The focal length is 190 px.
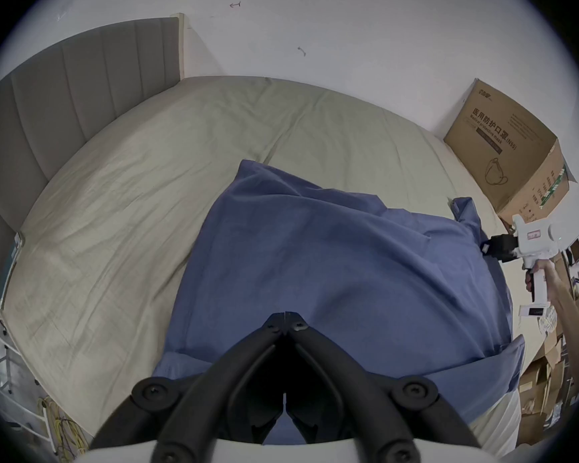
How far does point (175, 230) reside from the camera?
0.195 m

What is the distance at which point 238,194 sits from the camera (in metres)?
0.228

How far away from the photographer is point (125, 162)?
249 millimetres

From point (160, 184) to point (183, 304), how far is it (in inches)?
7.17

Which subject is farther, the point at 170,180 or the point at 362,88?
the point at 362,88

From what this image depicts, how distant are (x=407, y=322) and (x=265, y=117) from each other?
475 millimetres

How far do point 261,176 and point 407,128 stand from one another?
783 millimetres

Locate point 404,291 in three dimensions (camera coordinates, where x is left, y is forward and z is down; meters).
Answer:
(-0.134, 0.188, 0.068)

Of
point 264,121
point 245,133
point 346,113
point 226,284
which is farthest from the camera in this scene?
point 346,113

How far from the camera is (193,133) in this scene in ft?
1.045

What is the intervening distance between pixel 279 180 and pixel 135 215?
20.0 centimetres

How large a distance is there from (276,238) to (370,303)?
119 mm

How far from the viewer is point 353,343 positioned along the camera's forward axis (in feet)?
0.500

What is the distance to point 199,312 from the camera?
149 mm

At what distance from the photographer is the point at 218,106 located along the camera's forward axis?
0.415 meters

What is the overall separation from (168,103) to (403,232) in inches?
27.47

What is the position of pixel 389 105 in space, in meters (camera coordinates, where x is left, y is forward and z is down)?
(-0.520, 0.753, -0.652)

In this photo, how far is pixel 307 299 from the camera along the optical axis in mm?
171

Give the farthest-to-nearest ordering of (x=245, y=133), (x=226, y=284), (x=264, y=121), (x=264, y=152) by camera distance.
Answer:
(x=264, y=121), (x=245, y=133), (x=264, y=152), (x=226, y=284)

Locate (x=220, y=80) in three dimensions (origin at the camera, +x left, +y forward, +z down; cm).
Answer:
(28.5, 60.6, -64.4)

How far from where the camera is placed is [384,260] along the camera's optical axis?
204 millimetres

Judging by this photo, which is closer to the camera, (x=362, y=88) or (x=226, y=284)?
(x=226, y=284)
